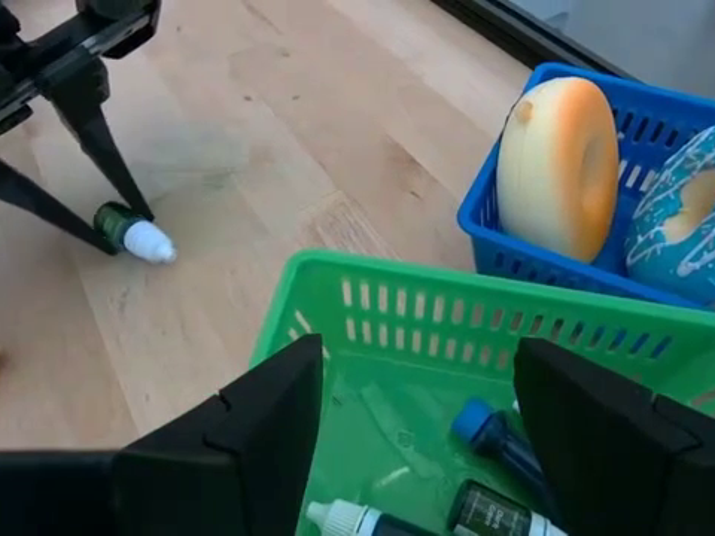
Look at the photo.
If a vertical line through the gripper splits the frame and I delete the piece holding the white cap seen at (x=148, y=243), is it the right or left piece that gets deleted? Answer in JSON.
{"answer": "left"}
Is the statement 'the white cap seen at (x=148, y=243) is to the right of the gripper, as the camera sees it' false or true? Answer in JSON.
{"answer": "false"}
